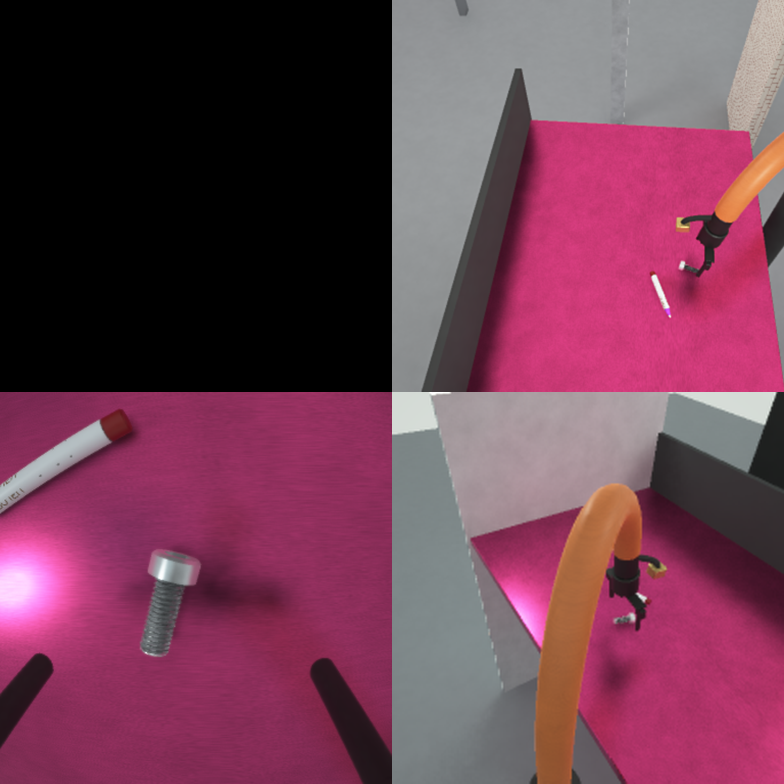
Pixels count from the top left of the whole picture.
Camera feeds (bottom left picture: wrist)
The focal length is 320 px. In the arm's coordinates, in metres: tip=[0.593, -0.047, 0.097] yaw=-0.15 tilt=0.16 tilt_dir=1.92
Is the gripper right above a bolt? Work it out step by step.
Bolt: at (166, 597)
Spot straight below the gripper: (194, 625)
Gap right in the picture ≈ -0.011 m
Gap up in the picture ≈ 0.021 m
Picture right, in the arm's axes = (cos(yaw), sin(yaw)) = (cos(-0.15), sin(-0.15)) = (0.989, -0.149)
Picture up, in the arm's axes = (-sin(yaw), cos(yaw)) = (0.149, 0.989)
Move = gap right × picture right + gap up × picture up = -0.011 × (0.989, -0.149) + 0.021 × (0.149, 0.989) = (-0.008, 0.022) m
Goal = tip + move = (0.593, -0.047) + (-0.008, 0.022) = (0.585, -0.025) m
Length of the move = √((-0.008)² + 0.022²) = 0.023 m
Lined up (within 0.02 m)? 0.023 ≥ 0.02, so no
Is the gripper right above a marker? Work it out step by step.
Marker: at (52, 464)
Spot straight below the gripper: (194, 625)
Gap right in the picture ≈ -0.077 m
Gap up in the picture ≈ 0.089 m
Picture right, in the arm's axes = (cos(yaw), sin(yaw)) = (cos(-0.15), sin(-0.15)) = (0.989, -0.149)
Picture up, in the arm's axes = (-sin(yaw), cos(yaw)) = (0.149, 0.989)
Move = gap right × picture right + gap up × picture up = -0.077 × (0.989, -0.149) + 0.089 × (0.149, 0.989) = (-0.063, 0.099) m
Goal = tip + move = (0.593, -0.047) + (-0.063, 0.099) = (0.530, 0.052) m
Length of the move = √((-0.063)² + 0.099²) = 0.117 m
Lined up (within 0.02 m)? 0.117 ≥ 0.02, so no
